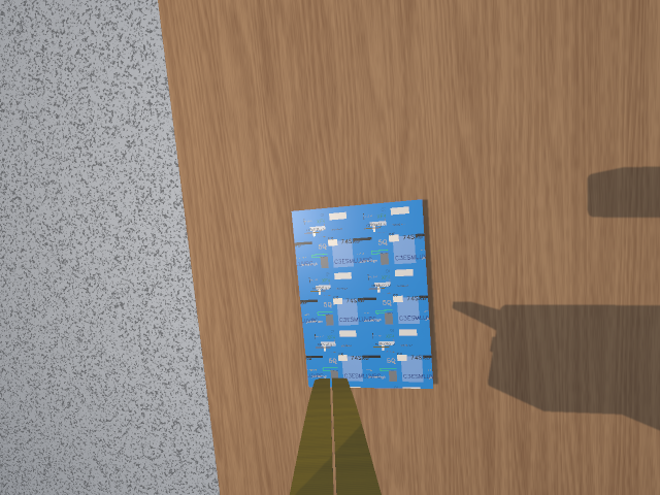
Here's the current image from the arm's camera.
**Question:** Figure out whether the point at (27,103) or the book located at (365,294) is nearer the camera.
**Answer:** The book located at (365,294)

**Question:** Distance from the book located at (365,294) to the point at (98,341) in cm?
**Answer:** About 140.4 centimeters

**Question:** Give me the range from the camera to the point at (303,249). Use cm.
**Answer:** About 30.9 centimeters

**Question:** How far is the point at (98,341) from where the picture was taken in cm?
**Answer:** About 129.9 centimeters

**Question:** Is the point at (114,433) located more distant from the camera compared to the point at (206,149)?
**Answer:** Yes

